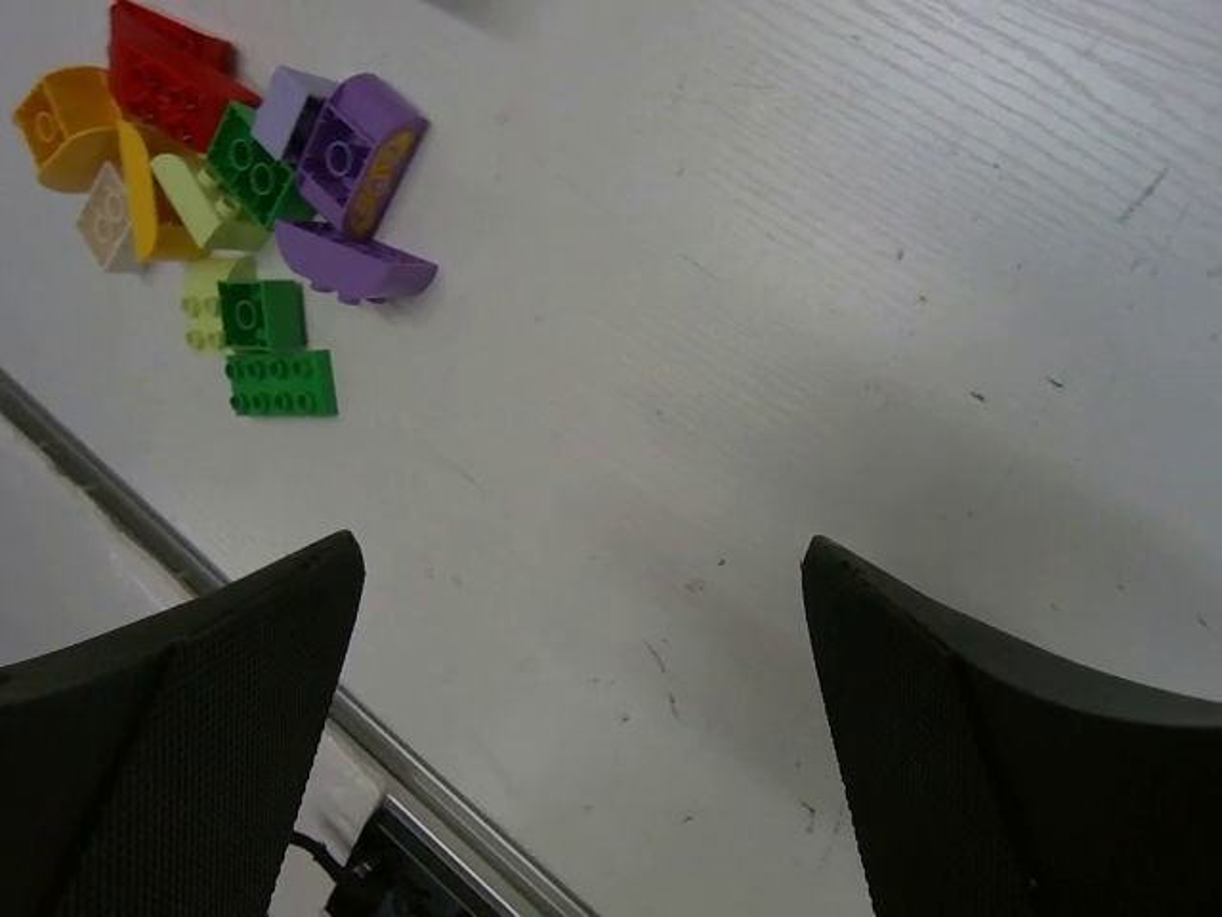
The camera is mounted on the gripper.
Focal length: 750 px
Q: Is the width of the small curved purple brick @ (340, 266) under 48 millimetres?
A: Yes.
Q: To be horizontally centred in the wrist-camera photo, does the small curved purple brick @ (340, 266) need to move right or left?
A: Right.
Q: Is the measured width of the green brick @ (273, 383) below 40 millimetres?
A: Yes.
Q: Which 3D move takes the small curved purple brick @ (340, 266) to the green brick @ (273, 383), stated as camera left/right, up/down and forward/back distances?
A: 56 millimetres left / 40 millimetres down / 63 millimetres forward.
